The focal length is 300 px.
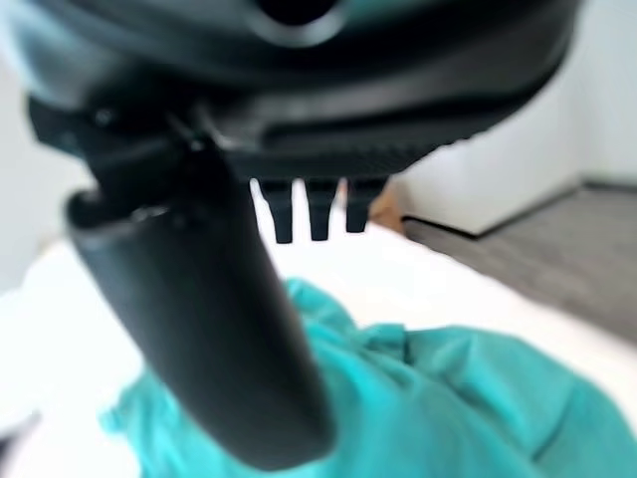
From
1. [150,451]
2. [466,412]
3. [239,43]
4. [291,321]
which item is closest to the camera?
[239,43]

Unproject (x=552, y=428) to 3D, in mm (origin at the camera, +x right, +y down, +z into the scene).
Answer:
(127, 97, 162)

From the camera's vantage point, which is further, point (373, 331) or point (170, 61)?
point (373, 331)

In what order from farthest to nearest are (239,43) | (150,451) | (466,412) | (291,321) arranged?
(150,451)
(466,412)
(291,321)
(239,43)

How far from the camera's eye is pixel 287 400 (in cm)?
7.9

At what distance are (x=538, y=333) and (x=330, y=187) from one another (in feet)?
0.815

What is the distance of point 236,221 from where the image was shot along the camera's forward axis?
0.201 ft

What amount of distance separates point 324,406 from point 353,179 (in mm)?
67

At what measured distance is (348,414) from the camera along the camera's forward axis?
0.183m

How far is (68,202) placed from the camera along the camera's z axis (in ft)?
0.200

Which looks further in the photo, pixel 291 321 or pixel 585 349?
pixel 585 349

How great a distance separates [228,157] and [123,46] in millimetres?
24

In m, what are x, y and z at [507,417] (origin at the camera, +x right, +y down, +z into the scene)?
(0.107, 0.096, 0.170)

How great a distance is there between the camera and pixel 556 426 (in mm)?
162

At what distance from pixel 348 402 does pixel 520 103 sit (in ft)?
0.603

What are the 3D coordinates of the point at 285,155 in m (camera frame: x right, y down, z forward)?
(-0.007, -0.020, 0.066)

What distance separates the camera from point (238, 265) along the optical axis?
62 millimetres

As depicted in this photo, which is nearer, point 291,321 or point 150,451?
point 291,321

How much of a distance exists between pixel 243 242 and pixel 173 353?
2.9 cm

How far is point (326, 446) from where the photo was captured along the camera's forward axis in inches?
3.59

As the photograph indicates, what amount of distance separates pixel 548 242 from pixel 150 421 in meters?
1.686

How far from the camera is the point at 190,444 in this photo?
22.1 centimetres

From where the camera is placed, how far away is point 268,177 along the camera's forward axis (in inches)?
3.01
